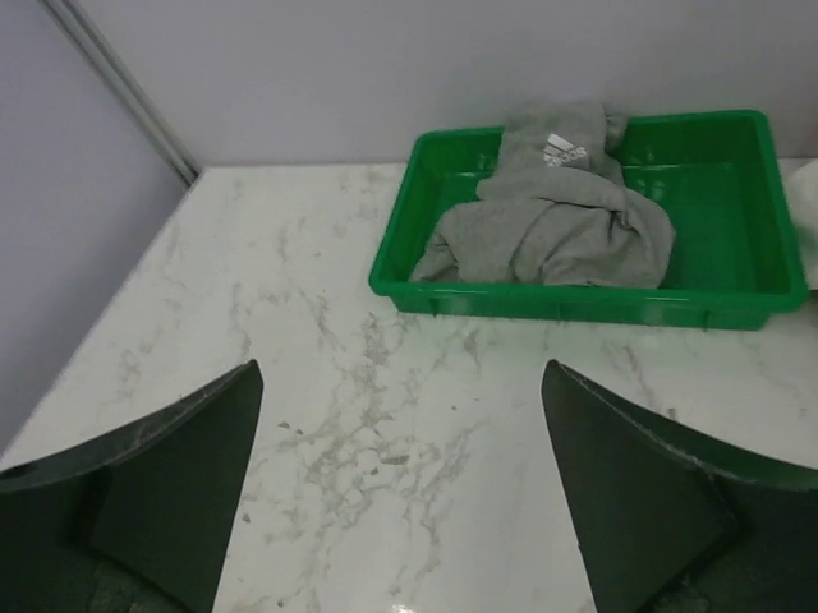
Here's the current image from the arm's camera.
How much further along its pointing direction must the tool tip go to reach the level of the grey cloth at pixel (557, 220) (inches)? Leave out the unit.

11.0

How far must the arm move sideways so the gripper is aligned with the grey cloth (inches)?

right by 5.7

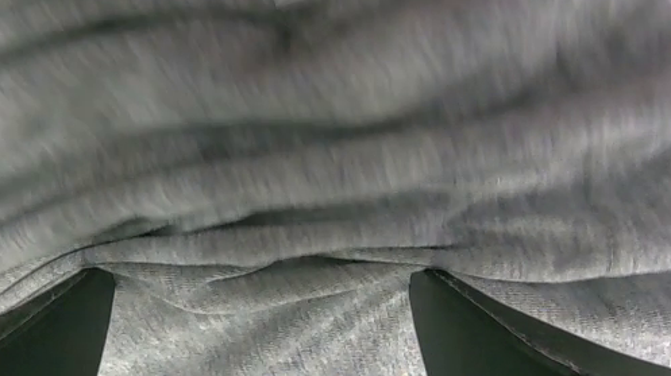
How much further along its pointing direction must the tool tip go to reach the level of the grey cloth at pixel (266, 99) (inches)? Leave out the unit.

0.7

